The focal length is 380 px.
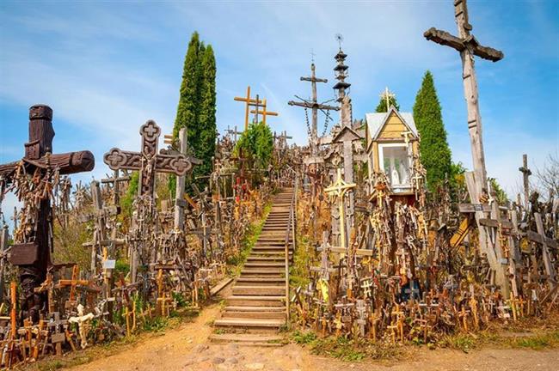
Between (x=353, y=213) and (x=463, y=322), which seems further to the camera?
(x=353, y=213)

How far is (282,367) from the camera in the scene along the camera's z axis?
663 centimetres

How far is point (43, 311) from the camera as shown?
297 inches

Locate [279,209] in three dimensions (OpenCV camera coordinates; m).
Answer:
(0.02, 1.26, 20.17)

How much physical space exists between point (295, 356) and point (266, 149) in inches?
836

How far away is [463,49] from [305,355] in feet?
30.0

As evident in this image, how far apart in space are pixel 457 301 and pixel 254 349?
14.5 ft

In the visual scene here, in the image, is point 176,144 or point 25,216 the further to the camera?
point 176,144

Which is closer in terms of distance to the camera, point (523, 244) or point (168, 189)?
point (523, 244)

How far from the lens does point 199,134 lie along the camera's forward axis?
76.2 feet

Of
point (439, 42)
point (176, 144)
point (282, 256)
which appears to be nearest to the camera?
point (439, 42)

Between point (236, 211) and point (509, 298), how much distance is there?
447 inches

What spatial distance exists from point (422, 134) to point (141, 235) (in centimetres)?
2290

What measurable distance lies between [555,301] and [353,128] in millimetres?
8123

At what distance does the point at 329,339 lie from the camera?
300 inches

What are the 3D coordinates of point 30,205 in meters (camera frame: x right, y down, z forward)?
(-4.99, 0.40, 7.58)

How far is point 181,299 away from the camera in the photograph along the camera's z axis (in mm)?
10422

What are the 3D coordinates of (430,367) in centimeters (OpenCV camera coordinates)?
(252, 305, 632)

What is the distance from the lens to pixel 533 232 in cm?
1016

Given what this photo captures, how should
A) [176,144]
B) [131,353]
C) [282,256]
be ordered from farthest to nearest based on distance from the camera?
[176,144]
[282,256]
[131,353]

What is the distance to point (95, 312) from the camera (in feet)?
25.5

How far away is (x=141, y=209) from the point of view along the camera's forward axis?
9180 millimetres

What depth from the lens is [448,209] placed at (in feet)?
54.4
